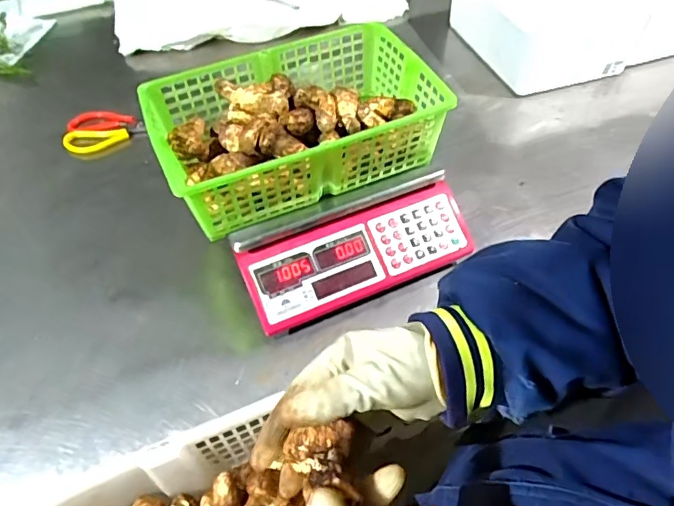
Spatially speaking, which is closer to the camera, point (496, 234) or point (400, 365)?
point (400, 365)

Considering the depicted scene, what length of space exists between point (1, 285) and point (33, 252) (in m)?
0.06

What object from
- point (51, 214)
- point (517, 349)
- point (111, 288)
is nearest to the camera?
point (517, 349)

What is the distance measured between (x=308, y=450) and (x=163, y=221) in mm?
570

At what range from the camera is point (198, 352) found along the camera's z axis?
621mm

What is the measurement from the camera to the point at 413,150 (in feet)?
2.06

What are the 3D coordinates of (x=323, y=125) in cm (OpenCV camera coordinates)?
(-1.7, -15.3, 60.1)

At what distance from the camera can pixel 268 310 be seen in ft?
1.99

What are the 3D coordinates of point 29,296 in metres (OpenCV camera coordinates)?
(-0.409, 0.058, 0.666)

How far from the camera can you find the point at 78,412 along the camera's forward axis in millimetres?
577

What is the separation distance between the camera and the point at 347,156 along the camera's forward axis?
0.58 meters

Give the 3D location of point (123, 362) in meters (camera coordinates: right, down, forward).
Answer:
(-0.261, 0.134, 0.614)

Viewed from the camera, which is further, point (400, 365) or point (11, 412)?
point (11, 412)

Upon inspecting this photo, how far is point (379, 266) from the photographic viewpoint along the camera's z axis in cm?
64.5

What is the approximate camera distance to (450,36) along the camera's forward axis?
1030 millimetres

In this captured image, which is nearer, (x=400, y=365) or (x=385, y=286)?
(x=400, y=365)

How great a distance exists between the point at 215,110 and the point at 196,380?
1.165 feet

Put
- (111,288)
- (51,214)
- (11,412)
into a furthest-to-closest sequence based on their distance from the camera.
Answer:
1. (51,214)
2. (111,288)
3. (11,412)

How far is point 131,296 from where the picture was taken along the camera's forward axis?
65.8 cm

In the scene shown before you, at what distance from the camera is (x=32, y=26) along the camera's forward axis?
1087 millimetres

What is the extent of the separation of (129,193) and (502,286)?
0.66 metres

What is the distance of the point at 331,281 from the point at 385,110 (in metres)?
0.23

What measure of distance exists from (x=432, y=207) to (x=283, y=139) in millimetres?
221
